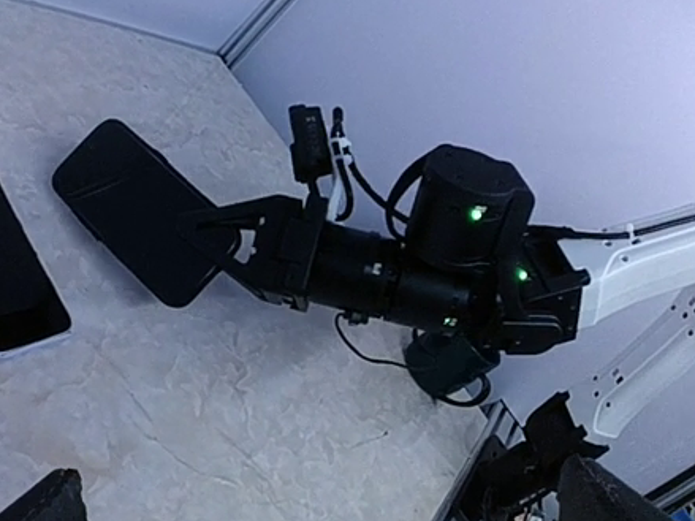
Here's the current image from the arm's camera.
Operator: Which one's nearer, the spot at pixel (377, 447) or the spot at pixel (322, 220)? Tell me briefly.
Robot: It looks like the spot at pixel (322, 220) is nearer.
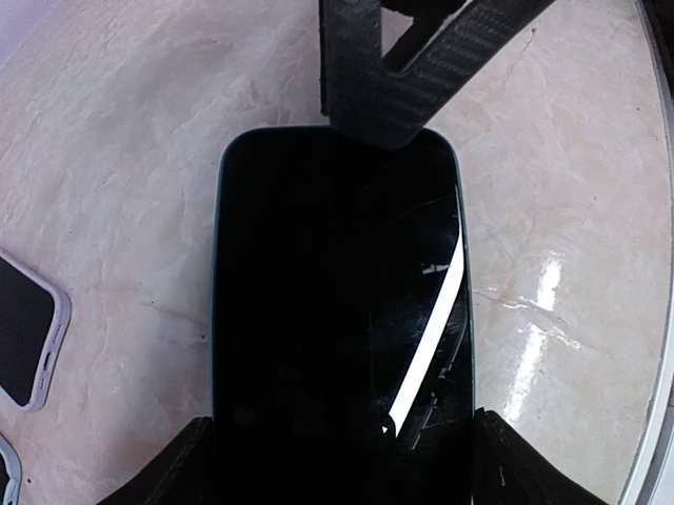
Operator: Which one's nearer, the spot at pixel (457, 424) or the spot at pixel (75, 482)? Tell me briefly.
Robot: It looks like the spot at pixel (457, 424) is nearer.
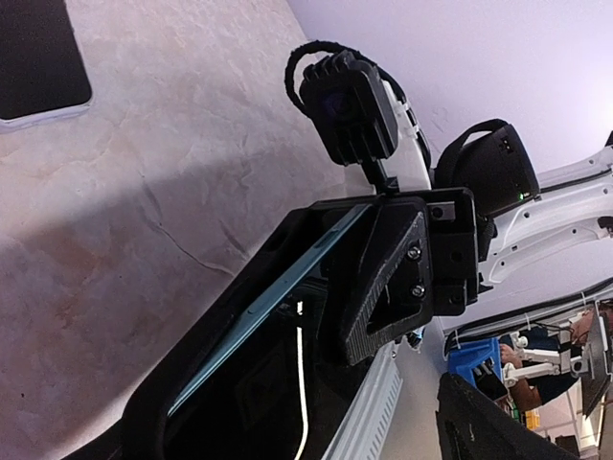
Operator: Which one's nearer, the spot at pixel (291, 205) or the spot at pixel (237, 152)? Tell me briefly.
Robot: It looks like the spot at pixel (237, 152) is nearer.
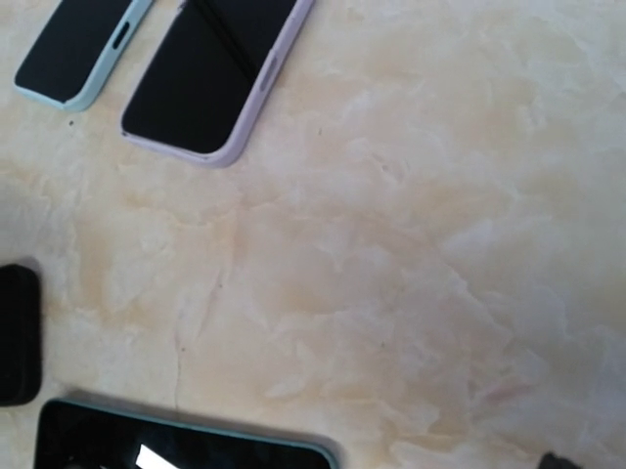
Operator: Which one's nearer, the spot at pixel (288, 446) or the spot at pixel (333, 24)? Tell me briefly.
Robot: It looks like the spot at pixel (288, 446) is nearer.
